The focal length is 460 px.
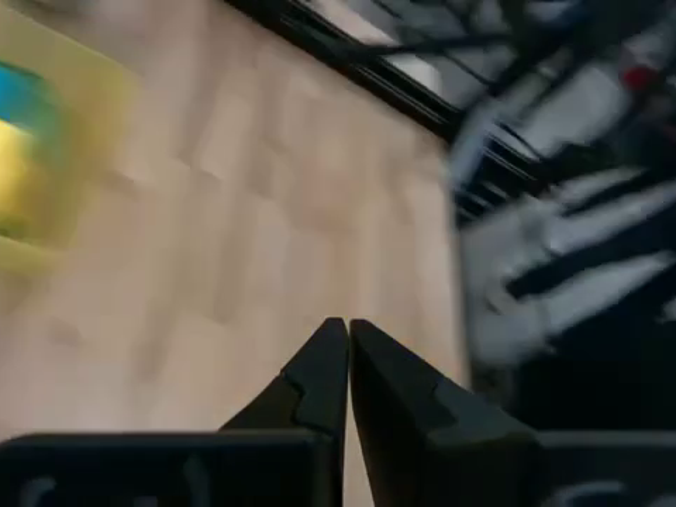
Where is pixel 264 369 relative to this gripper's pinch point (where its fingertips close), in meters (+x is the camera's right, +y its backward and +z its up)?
(-0.070, -0.297, -0.085)

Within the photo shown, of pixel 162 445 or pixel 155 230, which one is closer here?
pixel 162 445

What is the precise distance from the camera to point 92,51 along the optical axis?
0.431 m

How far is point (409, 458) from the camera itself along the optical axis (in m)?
0.063

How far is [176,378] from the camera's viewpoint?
357 mm

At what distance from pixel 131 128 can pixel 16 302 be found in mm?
195

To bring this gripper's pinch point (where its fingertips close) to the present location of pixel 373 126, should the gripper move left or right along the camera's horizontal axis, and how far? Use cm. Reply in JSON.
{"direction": "right", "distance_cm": 4.8}

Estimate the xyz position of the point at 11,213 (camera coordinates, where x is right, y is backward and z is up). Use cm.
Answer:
(-23.1, -30.5, 2.9)

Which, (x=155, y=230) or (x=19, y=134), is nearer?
(x=19, y=134)

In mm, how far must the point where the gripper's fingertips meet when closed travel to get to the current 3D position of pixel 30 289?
308

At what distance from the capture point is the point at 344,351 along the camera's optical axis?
0.280 ft

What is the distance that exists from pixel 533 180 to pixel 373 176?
0.391m

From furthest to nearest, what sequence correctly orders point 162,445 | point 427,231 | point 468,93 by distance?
point 468,93 > point 427,231 > point 162,445

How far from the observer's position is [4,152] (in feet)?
0.970

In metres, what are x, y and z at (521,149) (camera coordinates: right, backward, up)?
(0.340, -0.872, 0.193)

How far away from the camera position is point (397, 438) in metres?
0.068

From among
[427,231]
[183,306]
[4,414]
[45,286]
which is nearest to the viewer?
[4,414]

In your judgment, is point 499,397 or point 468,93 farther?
point 468,93

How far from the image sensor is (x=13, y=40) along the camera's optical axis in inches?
15.14

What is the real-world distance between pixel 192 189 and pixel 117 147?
0.077m

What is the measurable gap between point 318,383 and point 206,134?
452 mm

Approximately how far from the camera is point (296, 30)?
0.625 metres

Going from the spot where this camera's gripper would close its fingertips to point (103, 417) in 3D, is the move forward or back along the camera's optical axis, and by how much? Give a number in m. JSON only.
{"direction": "forward", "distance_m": 0.204}

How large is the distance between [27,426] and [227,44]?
464 millimetres

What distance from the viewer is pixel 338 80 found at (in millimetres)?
663

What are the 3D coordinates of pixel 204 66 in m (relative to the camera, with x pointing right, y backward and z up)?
(-0.153, -0.515, 0.214)

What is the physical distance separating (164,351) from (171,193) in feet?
0.496
